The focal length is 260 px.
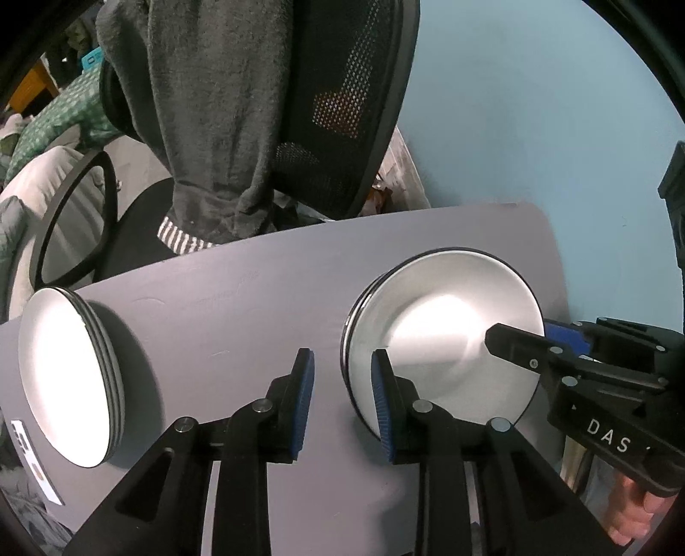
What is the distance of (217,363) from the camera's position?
0.716ft

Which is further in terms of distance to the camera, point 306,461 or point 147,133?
point 147,133

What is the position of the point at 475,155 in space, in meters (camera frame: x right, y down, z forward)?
(0.238, -0.239, 0.382)

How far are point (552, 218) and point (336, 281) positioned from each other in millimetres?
313

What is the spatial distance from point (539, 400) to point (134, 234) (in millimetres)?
757

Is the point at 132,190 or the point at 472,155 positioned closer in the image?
the point at 472,155

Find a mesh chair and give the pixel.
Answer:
(342, 107)

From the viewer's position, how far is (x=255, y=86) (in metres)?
0.223

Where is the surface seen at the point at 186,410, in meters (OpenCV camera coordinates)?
(-0.152, 0.120, 0.207)

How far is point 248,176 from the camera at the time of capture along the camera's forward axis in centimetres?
36.5

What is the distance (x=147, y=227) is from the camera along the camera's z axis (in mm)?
410

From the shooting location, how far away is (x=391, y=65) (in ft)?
0.539

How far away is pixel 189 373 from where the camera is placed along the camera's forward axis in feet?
0.697

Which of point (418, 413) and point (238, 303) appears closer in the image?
point (418, 413)

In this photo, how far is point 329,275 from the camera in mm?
242

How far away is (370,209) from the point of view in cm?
77.0

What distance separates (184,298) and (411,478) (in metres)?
0.306

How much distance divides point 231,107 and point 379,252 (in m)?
0.261

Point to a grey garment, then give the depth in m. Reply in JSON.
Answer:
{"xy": [214, 107], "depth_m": 0.255}
